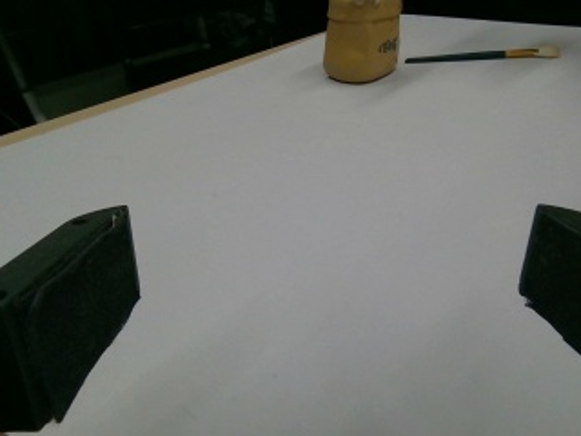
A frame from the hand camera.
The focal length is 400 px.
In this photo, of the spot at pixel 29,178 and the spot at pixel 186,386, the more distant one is the spot at pixel 29,178.
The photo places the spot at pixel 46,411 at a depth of 6.6 cm.
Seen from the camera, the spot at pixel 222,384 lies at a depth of 15.4 cm.
